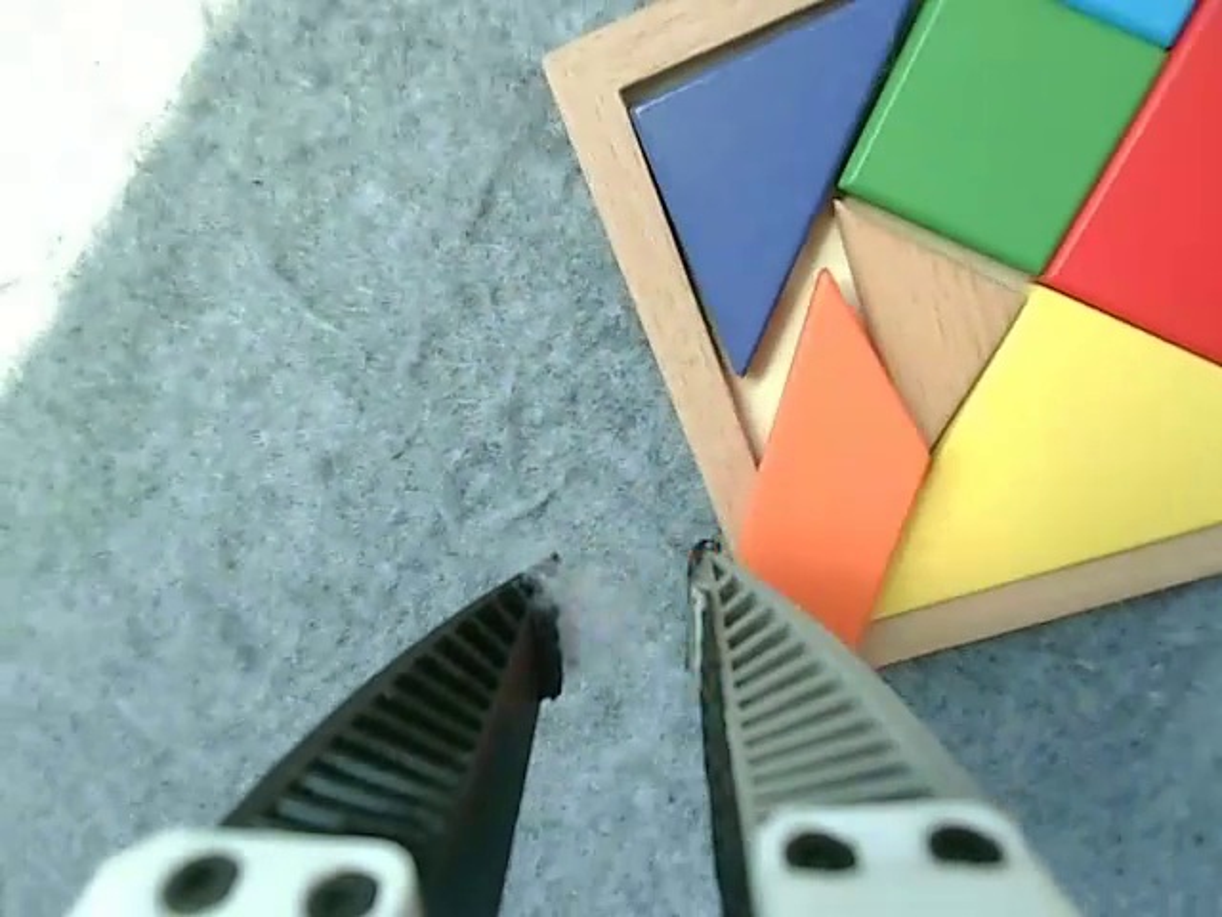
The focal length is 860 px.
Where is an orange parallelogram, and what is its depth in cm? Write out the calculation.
Location: (841, 459)
Edges: (769, 436), (922, 485)
Span in the image = sqrt((922 - 769)^2 + (485 - 436)^2) = 161 px
Physical span ≈ 2.7 cm
Depth = focal length * physical span / span in the image = 860 * 2.7 / 161 = 14.4 cm
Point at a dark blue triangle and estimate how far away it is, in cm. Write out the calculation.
Location: (766, 153)
Edges: (636, 99), (831, 189)
Span in the image = sqrt((831 - 636)^2 + (189 - 99)^2) = 215 px
Physical span ≈ 3.4 cm
Depth = focal length * physical span / span in the image = 860 * 3.4 / 215 = 13.6 cm
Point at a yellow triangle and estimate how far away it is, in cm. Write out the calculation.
Location: (1089, 438)
Edges: (940, 442), (1157, 540)
Span in the image = sqrt((1157 - 940)^2 + (540 - 442)^2) = 238 px
Physical span ≈ 4.0 cm
Depth = focal length * physical span / span in the image = 860 * 4.0 / 238 = 14.5 cm
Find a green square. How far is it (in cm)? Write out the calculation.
Location: (1003, 115)
Edges: (892, 67), (1101, 167)
Span in the image = sqrt((1101 - 892)^2 + (167 - 67)^2) = 232 px
Physical span ≈ 3.5 cm
Depth = focal length * physical span / span in the image = 860 * 3.5 / 232 = 13.0 cm
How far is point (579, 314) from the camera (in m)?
0.157
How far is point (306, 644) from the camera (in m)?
0.182
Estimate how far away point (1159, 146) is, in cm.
12.9
